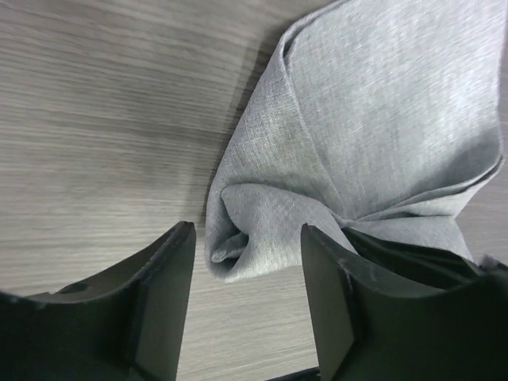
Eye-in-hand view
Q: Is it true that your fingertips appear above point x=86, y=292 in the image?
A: yes
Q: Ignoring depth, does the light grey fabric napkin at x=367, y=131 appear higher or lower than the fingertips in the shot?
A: higher
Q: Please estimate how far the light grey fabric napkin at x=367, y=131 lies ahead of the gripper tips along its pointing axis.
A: 0.088 m
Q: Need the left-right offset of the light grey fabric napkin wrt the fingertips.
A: 0.082 m to the right
